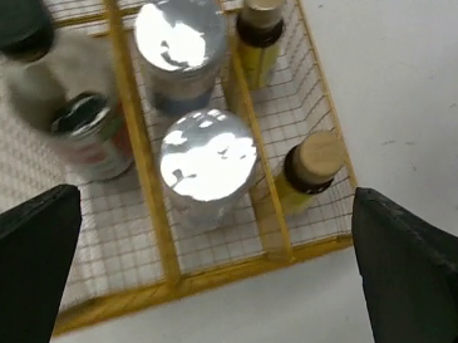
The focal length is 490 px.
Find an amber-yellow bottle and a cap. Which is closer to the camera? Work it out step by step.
Amber-yellow bottle: pixel (259, 25), depth ≈ 33.6 cm
Cap: pixel (10, 15), depth ≈ 19.4 cm
Compare the depths: 19.4 < 33.6
Closer: cap
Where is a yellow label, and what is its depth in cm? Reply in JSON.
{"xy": [259, 60], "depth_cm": 38.4}
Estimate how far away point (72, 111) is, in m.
0.264
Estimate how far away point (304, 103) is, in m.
0.502
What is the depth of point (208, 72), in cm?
32.4
